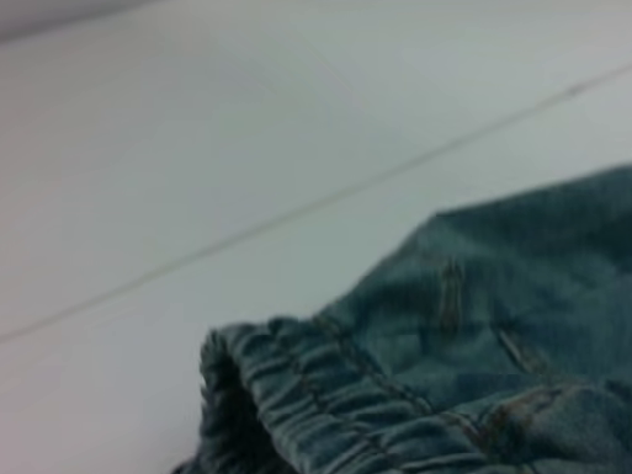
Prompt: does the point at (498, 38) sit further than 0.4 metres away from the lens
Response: yes

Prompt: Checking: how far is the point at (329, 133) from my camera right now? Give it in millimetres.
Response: about 493 millimetres

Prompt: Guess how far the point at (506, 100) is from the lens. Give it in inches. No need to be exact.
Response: about 20 inches

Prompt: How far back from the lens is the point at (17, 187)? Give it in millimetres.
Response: about 473 millimetres

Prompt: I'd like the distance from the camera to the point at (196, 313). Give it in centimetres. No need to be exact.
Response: about 34 centimetres

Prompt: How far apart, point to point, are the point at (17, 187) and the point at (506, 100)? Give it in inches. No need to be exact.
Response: about 13 inches

